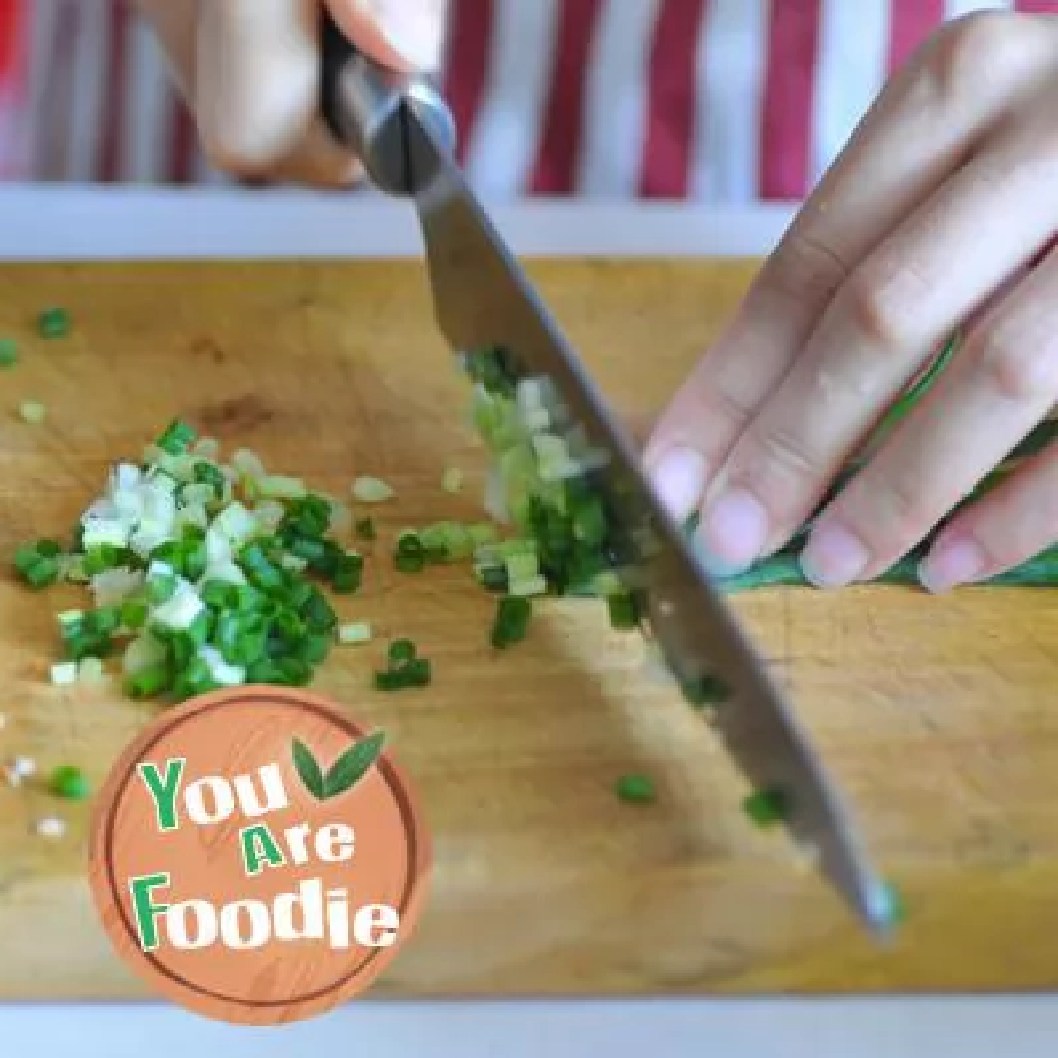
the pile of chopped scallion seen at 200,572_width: 63 millimeters.
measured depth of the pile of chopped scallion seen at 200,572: 659 millimeters.
